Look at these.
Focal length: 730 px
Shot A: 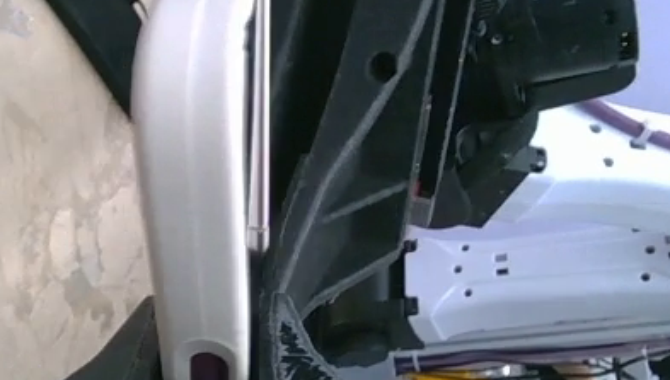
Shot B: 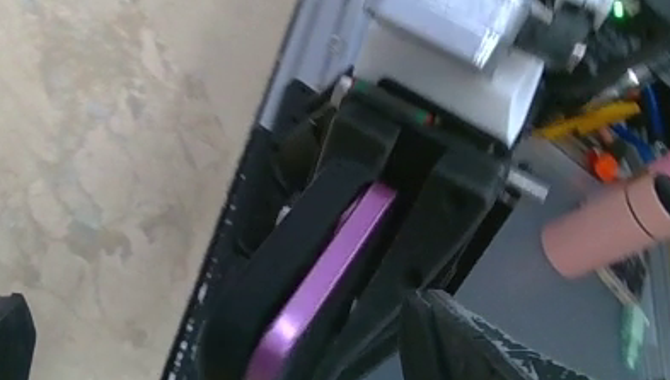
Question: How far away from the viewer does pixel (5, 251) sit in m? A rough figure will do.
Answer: I'd say 0.44 m.

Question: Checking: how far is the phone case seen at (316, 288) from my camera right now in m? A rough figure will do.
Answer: Approximately 0.17 m.

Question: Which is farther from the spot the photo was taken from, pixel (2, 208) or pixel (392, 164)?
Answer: I think pixel (2, 208).

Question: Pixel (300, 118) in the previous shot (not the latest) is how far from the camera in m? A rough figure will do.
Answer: The camera is 0.21 m from pixel (300, 118) in the previous shot (not the latest).

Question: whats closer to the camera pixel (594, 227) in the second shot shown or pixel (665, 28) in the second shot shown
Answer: pixel (665, 28) in the second shot shown

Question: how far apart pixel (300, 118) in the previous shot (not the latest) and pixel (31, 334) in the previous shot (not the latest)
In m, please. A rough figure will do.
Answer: They're about 0.26 m apart.

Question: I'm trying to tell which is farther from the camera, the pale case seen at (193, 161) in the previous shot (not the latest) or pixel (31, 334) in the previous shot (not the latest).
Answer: Pixel (31, 334) in the previous shot (not the latest), by depth.

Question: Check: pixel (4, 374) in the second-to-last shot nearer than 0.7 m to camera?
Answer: yep

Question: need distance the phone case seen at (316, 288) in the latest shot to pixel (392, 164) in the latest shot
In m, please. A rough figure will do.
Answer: Best guess: 0.09 m.

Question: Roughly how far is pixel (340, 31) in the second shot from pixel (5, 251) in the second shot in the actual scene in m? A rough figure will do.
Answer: Estimated: 0.44 m.

